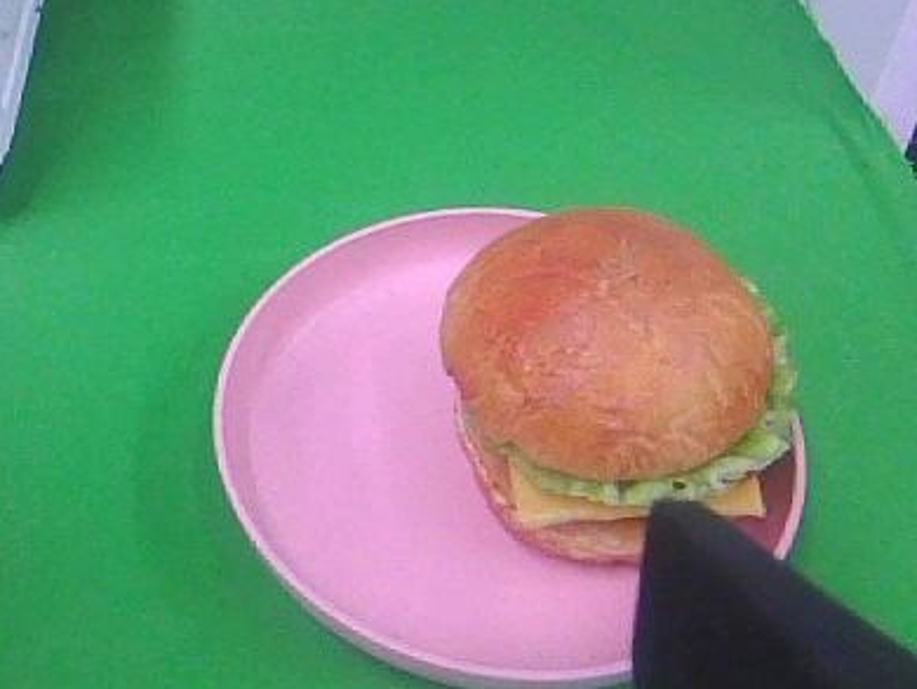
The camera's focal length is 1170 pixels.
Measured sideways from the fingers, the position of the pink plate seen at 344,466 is 1.6 cm to the right.
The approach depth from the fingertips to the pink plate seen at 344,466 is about 27.8 cm.
